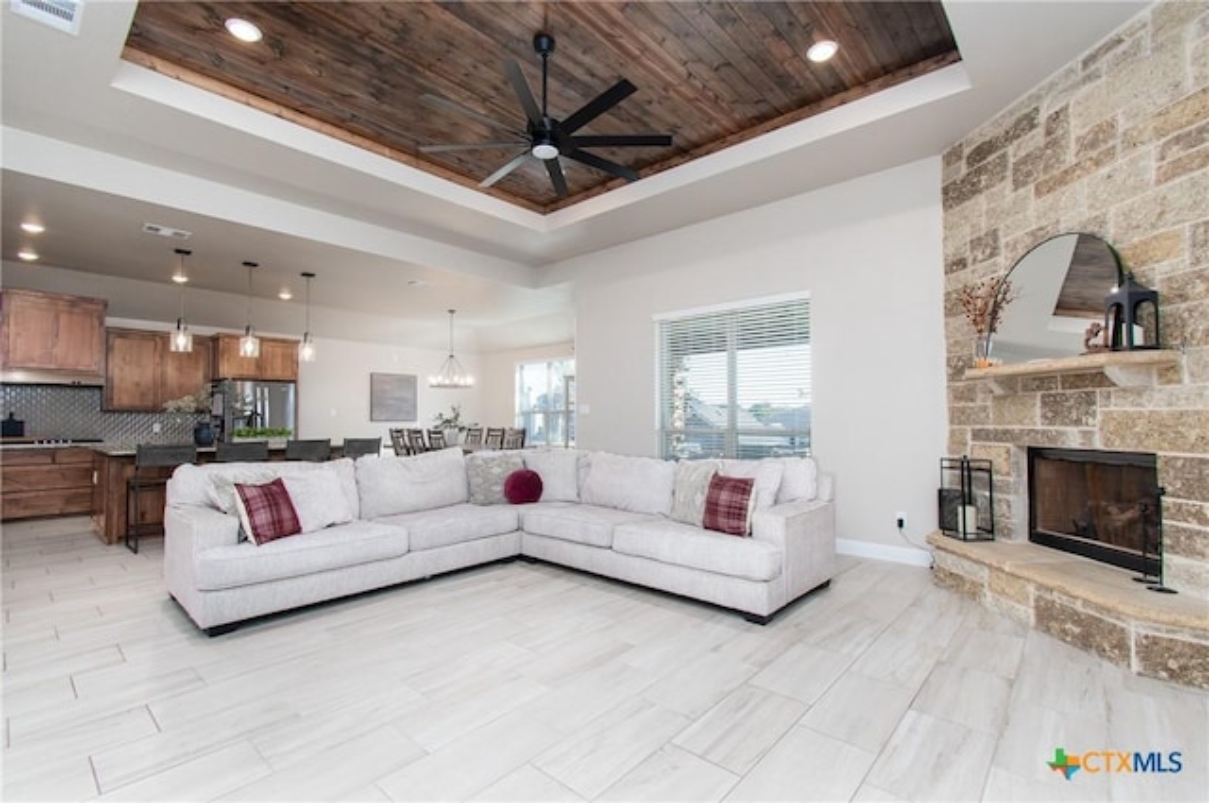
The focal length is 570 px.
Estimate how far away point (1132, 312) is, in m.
2.887
